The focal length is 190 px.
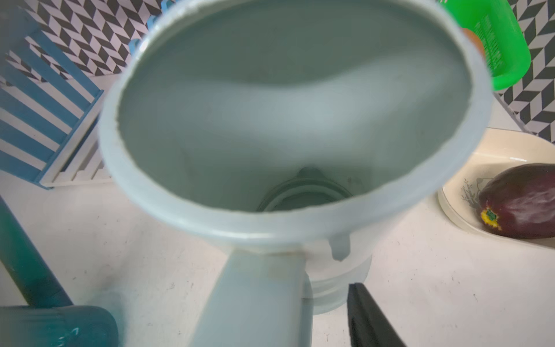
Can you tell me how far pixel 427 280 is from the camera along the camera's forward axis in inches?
8.23

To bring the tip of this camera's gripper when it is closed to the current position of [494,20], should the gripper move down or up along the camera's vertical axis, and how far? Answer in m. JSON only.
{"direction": "up", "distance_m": 0.259}

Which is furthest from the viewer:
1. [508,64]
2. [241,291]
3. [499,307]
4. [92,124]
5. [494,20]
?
[92,124]

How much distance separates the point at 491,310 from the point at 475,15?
39.8cm

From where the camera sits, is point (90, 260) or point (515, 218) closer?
point (515, 218)

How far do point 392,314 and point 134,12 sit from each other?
0.640 meters

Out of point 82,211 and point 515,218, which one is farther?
point 82,211

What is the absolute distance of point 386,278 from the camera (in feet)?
0.698

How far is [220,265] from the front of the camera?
0.760 feet

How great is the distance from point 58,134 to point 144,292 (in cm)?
32.3

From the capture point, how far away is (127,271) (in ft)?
0.779

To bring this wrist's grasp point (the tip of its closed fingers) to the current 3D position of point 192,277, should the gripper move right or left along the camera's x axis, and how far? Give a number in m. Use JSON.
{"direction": "left", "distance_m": 0.117}

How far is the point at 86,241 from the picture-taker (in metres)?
0.260

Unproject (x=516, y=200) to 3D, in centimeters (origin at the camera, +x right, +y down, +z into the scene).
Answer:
(22.8, 1.9, 19.1)

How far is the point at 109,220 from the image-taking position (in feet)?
0.895

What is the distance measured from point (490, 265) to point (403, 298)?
0.341 feet

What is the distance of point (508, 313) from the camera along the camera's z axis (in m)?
0.190

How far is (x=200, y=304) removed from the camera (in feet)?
0.702

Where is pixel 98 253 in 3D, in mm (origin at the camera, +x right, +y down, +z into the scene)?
(-245, 90, 251)

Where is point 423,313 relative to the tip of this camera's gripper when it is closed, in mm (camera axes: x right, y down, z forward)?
(132, 75, 101)

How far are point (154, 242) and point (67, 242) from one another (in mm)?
125

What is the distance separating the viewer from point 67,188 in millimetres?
304

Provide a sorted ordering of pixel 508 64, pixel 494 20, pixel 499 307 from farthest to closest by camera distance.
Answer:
pixel 494 20
pixel 508 64
pixel 499 307

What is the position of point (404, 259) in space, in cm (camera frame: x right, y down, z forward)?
(13.3, 8.5, 22.1)

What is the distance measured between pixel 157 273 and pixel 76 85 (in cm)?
48.3

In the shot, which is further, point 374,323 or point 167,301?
point 167,301

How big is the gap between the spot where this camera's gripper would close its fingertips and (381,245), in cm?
17.3
